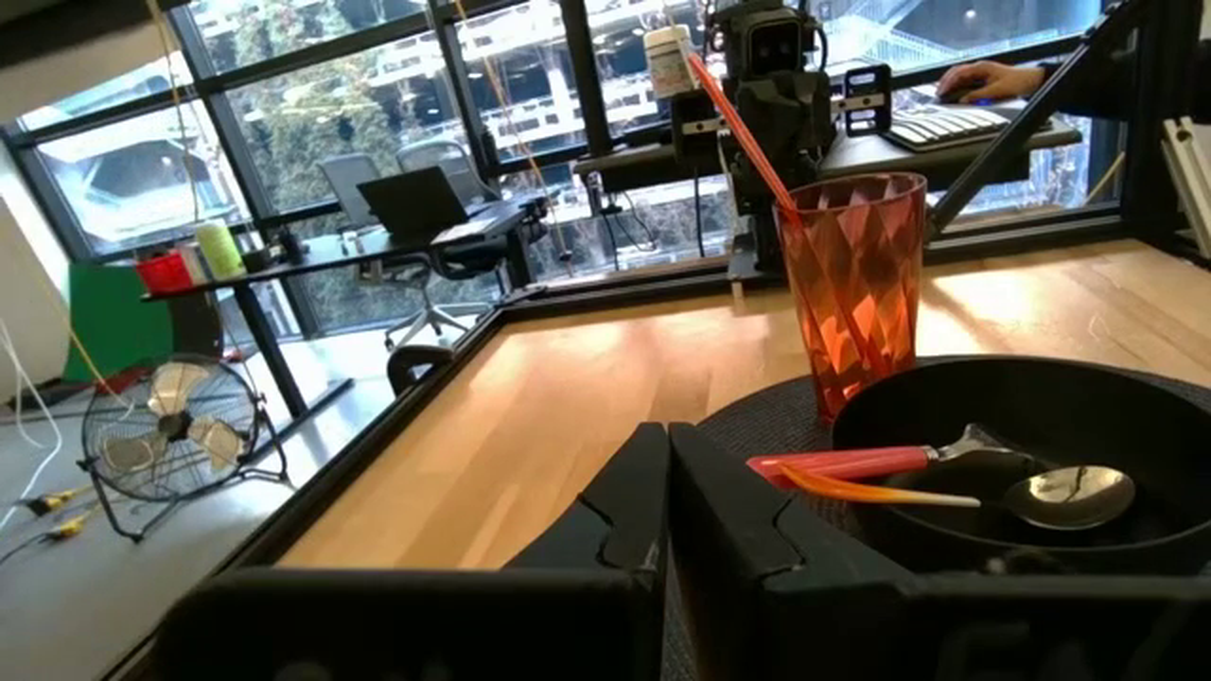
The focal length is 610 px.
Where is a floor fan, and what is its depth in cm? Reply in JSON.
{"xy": [175, 428], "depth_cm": 229.6}
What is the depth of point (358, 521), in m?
0.453
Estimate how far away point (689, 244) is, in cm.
333.5
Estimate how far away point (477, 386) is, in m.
0.643
